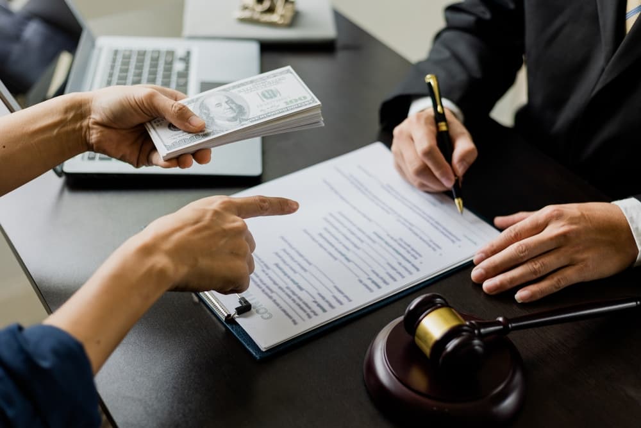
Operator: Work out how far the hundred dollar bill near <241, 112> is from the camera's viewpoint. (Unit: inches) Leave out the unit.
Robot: 35.0
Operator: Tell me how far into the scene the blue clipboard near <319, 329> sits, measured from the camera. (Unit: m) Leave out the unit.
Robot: 0.813
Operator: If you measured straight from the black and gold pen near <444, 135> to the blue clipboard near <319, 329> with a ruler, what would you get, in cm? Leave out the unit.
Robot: 25.9
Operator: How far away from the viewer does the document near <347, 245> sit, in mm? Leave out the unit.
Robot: 888
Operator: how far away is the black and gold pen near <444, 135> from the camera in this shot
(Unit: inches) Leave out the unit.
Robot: 37.8
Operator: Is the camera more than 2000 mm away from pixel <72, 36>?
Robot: no
